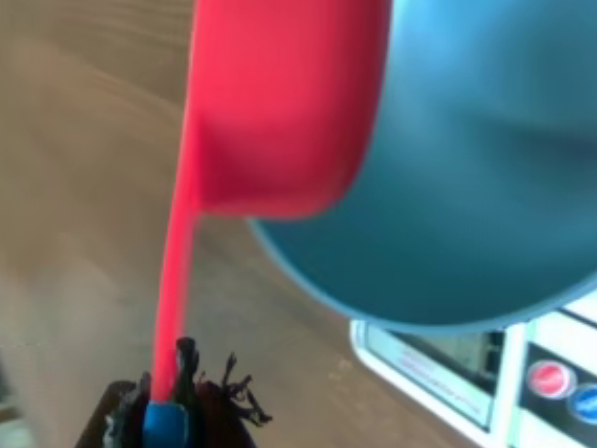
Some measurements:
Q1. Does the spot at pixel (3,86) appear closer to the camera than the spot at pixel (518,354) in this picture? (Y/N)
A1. N

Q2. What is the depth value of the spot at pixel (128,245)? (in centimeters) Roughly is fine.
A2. 52

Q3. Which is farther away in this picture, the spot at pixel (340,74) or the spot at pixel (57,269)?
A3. spot at pixel (57,269)

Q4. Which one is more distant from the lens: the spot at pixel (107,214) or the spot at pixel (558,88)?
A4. spot at pixel (107,214)

